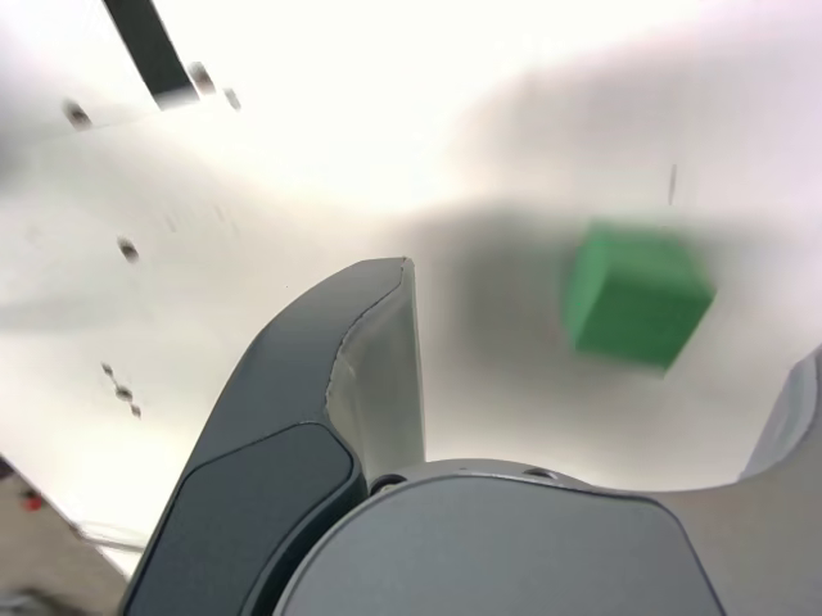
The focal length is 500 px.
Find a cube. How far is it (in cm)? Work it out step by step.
Location: (637, 295)
Edges: (569, 281), (706, 309)
Size in pixels = √((706 − 569)² + (309 − 281)²) = 140 px
Actual size ≈ 5.5 cm
Distance from the camera = focal length × actual size / size in pixels = 500 × 5.5 / 140 = 19.6 cm
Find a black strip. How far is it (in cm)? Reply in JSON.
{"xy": [161, 67], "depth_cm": 19.8}
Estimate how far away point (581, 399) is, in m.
0.267
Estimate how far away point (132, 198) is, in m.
0.236
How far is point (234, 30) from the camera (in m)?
0.186
